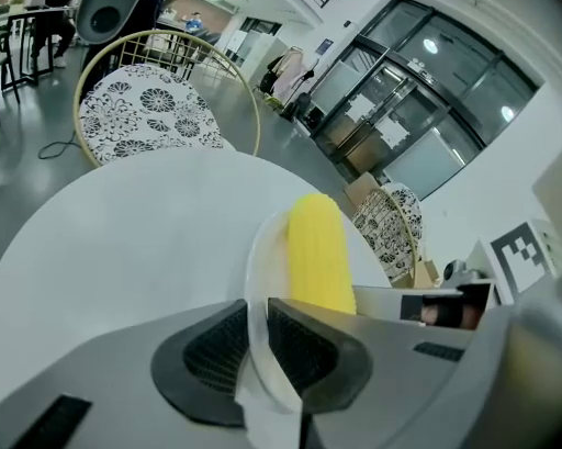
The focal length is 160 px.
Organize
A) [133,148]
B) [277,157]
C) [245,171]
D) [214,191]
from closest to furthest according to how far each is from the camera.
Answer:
[214,191]
[245,171]
[133,148]
[277,157]

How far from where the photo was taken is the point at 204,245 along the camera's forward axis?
116mm

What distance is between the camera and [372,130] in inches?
115.08

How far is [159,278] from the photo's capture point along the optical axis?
3.31 inches

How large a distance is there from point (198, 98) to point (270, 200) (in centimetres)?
52.2

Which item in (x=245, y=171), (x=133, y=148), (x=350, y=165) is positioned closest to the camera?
(x=245, y=171)

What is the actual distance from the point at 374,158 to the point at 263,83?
10.108 ft

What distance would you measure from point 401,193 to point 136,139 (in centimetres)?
82.7

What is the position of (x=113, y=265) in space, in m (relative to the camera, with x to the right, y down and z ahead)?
(-0.096, 0.025, 0.067)

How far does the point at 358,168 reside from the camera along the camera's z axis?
3.243 metres

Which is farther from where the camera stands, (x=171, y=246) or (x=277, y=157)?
(x=277, y=157)

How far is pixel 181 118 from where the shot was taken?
15.53 inches

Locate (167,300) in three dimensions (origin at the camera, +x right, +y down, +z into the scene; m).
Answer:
(-0.067, 0.047, 0.081)

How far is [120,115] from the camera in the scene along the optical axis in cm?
24.4

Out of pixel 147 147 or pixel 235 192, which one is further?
pixel 147 147

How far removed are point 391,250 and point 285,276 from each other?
573mm

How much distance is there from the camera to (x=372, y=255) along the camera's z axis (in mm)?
319

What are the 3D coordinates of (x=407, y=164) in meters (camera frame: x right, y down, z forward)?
(2.389, -1.092, 2.666)

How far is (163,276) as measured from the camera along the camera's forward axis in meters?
0.086

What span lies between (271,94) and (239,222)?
443.3 cm

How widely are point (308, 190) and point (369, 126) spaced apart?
3.738 metres

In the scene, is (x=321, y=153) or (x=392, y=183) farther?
(x=321, y=153)

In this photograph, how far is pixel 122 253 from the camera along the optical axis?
0.074m
